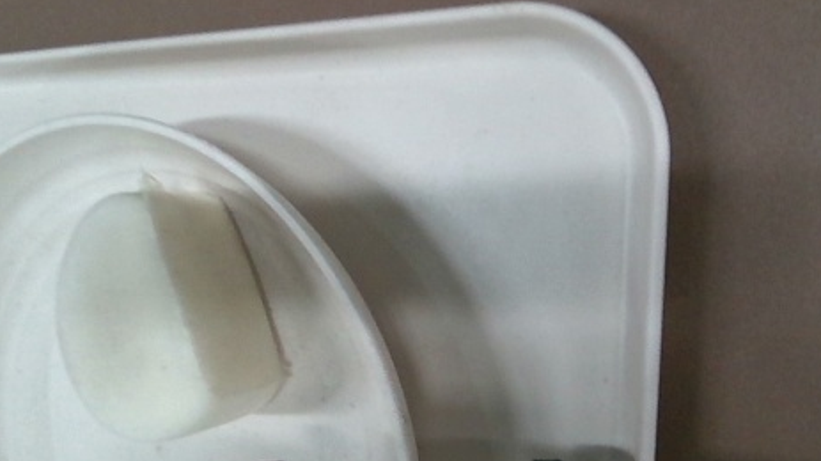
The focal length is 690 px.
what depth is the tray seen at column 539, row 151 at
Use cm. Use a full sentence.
The tray seen at column 539, row 151 lies at roughly 16.2 cm from the camera.
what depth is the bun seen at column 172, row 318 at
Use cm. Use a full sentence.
The bun seen at column 172, row 318 lies at roughly 16.4 cm from the camera.
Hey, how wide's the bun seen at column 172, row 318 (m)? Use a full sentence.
The bun seen at column 172, row 318 is roughly 0.052 m across.
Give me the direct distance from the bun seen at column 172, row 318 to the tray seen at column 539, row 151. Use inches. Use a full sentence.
The estimated distance from the tray seen at column 539, row 151 to the bun seen at column 172, row 318 is 3.8 in.
